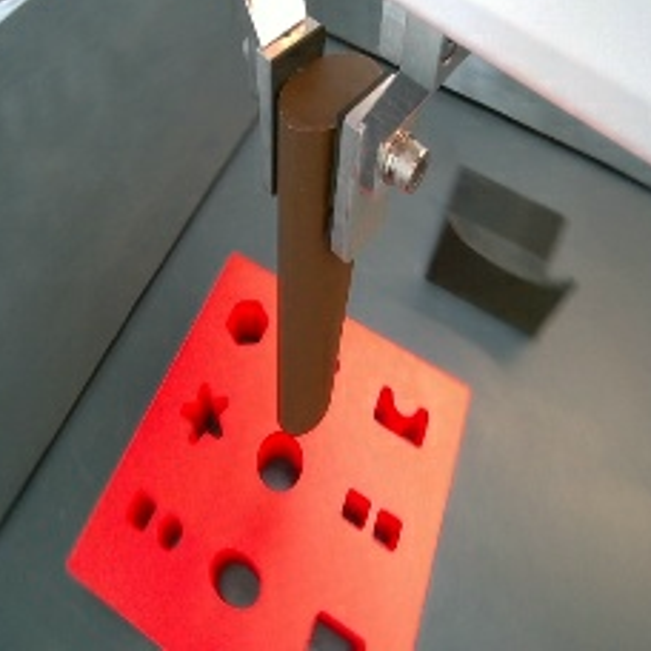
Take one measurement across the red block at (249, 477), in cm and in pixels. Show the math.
True span ≈ 22.4 cm
Edge pixels: (144, 421), (429, 574)
Apparent span = √((429 − 144)² + (574 − 421)²) = 323 px
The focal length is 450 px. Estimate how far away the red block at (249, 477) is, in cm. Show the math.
Distance from the camera = focal length × true span / apparent span = 450 × 22.4 / 323 = 31.2 cm
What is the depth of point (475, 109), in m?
0.58
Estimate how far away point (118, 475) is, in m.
0.33
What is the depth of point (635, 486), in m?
0.39
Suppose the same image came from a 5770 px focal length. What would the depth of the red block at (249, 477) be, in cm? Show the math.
Distance from the camera = focal length × true span / apparent span = 5770 × 22.4 / 323 = 400.1 cm
